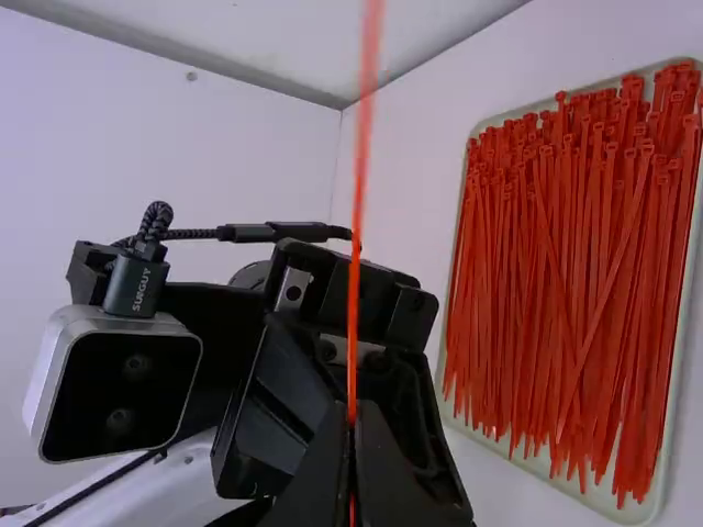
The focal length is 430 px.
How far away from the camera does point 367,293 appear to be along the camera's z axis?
0.174 meters

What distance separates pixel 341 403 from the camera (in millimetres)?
89

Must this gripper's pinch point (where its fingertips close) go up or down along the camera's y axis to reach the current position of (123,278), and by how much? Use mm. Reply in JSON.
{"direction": "up", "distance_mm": 32}

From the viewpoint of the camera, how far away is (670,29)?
355 millimetres

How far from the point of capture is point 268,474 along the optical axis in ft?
0.537

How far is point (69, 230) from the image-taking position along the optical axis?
2.282ft

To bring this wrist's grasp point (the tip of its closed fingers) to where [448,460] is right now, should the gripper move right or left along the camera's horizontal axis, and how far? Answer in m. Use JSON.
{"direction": "right", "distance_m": 0.026}

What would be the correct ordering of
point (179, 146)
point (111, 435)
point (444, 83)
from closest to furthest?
1. point (111, 435)
2. point (444, 83)
3. point (179, 146)

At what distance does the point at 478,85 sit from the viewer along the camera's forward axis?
553 mm

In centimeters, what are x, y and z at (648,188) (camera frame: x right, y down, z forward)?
(24.0, -6.5, 34.6)

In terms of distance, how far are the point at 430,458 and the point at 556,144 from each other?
39.6 cm

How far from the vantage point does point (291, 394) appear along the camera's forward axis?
0.136m

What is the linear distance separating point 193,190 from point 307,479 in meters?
0.791

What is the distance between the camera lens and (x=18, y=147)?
659 mm

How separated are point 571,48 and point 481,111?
0.410 feet

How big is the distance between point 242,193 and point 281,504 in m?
0.809

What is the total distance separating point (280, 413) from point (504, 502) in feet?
1.321

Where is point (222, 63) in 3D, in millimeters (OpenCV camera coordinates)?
(-243, -383, 798)

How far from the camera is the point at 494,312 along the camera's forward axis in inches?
18.83

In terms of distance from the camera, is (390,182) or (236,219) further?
(236,219)

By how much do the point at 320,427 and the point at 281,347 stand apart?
0.216 feet

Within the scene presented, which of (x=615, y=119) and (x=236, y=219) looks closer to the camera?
(x=615, y=119)

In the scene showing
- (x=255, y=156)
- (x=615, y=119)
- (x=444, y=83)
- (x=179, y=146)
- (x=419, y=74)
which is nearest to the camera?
(x=615, y=119)

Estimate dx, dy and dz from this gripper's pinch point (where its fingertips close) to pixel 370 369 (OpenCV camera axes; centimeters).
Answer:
(0.6, 0.2, 6.5)

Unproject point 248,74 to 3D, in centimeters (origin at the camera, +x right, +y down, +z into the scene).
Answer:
(-20.1, -37.5, 82.6)

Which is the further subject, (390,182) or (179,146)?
(179,146)

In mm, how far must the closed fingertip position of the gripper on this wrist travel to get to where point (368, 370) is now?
63
